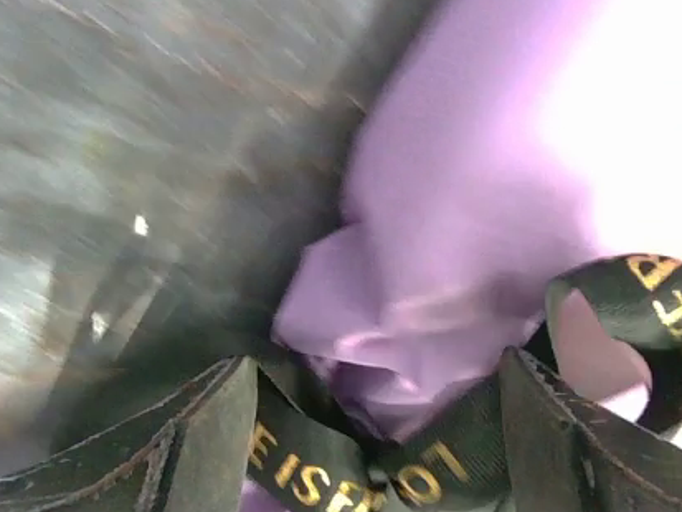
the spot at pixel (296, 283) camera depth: 184 mm
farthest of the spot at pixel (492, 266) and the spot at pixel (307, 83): The spot at pixel (307, 83)
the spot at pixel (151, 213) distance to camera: 154 mm
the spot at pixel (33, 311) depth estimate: 144 mm
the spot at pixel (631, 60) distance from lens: 136 mm
